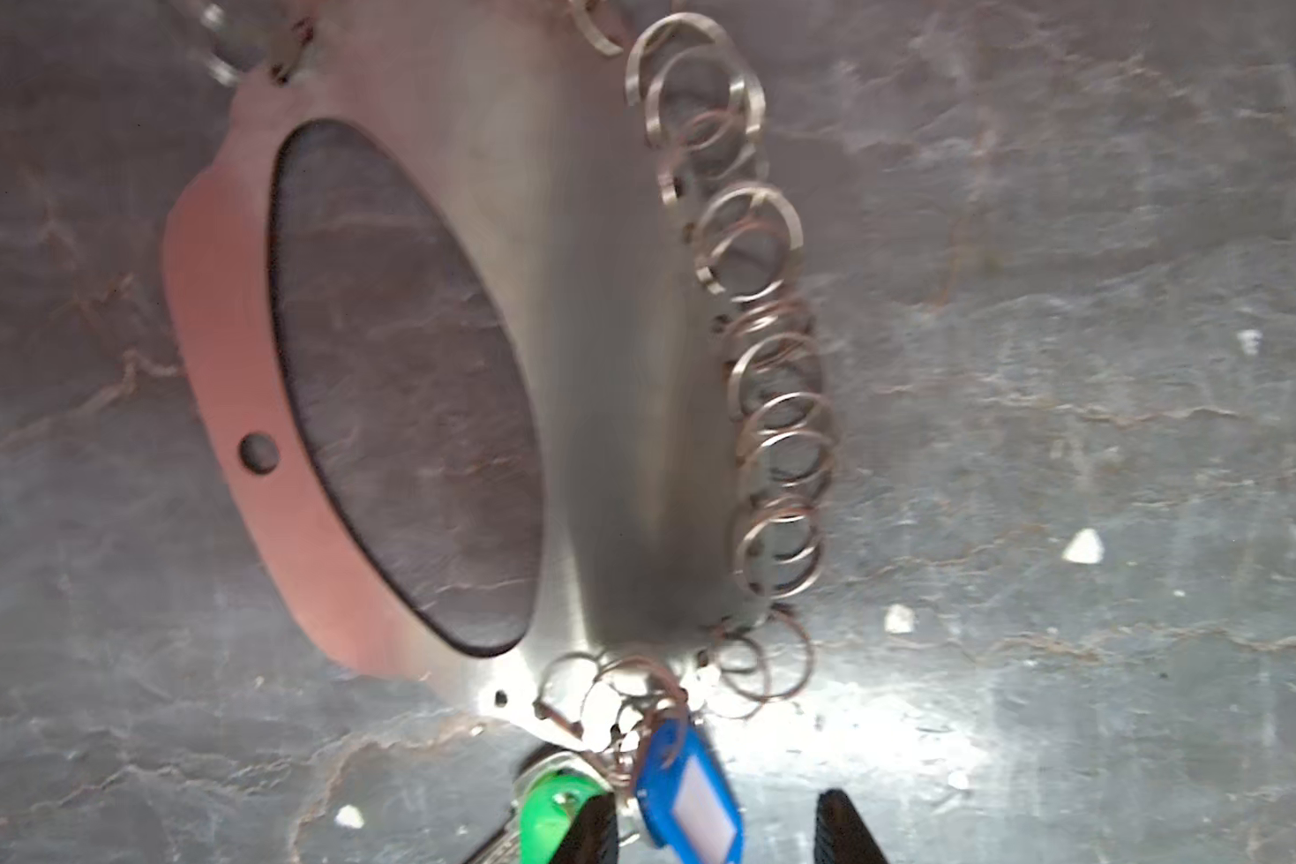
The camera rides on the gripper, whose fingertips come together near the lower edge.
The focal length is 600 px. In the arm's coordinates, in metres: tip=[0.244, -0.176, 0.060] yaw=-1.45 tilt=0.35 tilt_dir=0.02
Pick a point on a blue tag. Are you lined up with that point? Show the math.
Blue tag: at (689, 808)
Going straight down, the gripper lands at: (700, 682)
Gap right in the image ≈ -0.004 m
Gap up in the image ≈ -0.021 m
Image right, in the arm's axes = (cos(yaw), sin(yaw)) = (cos(-1.45), sin(-1.45)) = (0.121, -0.993)
Image up, in the arm's axes = (-sin(yaw), cos(yaw)) = (0.993, 0.121)
Move = gap right × image right + gap up × image up = -0.004 × (0.121, -0.993) + (-0.021) × (0.993, 0.121) = (-0.021, 0.001) m
Target = tip + move = (0.244, -0.176) + (-0.021, 0.001) = (0.223, -0.175) m
Distance to move = √((-0.021)² + 0.001²) = 0.021 m
Lined up (within 0.02 m)? 0.021 ≥ 0.02, so no
